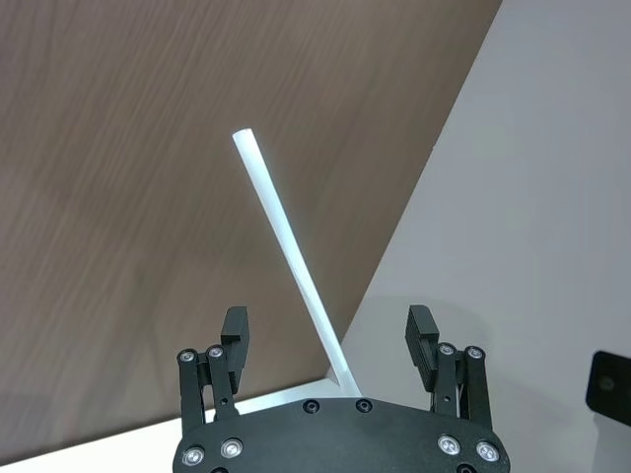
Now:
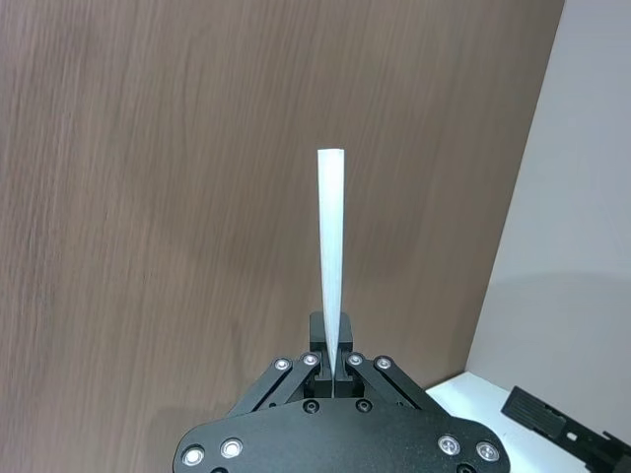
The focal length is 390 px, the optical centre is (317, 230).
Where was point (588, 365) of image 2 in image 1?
hidden
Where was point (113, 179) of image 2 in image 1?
out of view
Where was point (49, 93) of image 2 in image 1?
out of view
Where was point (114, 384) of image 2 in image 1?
out of view
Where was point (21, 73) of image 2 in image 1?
out of view
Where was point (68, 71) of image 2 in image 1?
out of view
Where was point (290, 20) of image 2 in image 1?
out of view
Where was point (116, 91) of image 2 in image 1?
out of view
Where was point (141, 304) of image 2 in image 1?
out of view
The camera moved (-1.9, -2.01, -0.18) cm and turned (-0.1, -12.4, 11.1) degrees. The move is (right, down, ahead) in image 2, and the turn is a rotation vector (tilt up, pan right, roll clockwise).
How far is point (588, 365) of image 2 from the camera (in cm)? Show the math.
Same point in image 1: hidden, so can't triangulate
Depth ≈ 54.0 cm
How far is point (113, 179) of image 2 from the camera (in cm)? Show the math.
Same point in image 1: out of view, so can't triangulate
Depth ≈ 24.8 cm
